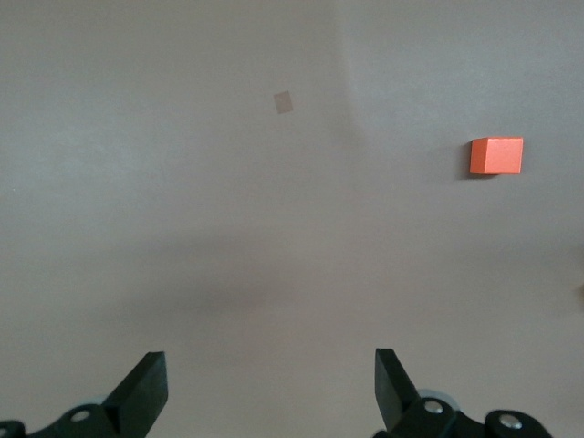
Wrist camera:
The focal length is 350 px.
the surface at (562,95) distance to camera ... 50.3 centimeters
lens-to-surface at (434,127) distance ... 52.0 centimeters
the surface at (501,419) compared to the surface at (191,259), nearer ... the surface at (501,419)
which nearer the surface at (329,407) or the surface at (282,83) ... the surface at (282,83)
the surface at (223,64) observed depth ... 52.0 centimeters
